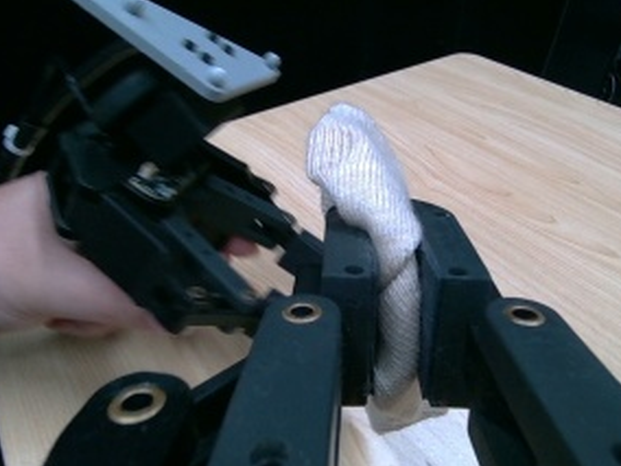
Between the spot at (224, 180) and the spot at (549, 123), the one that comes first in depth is the spot at (224, 180).
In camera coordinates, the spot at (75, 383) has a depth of 10.4 inches.
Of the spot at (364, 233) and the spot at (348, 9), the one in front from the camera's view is the spot at (364, 233).
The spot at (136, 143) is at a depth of 6.9 inches.
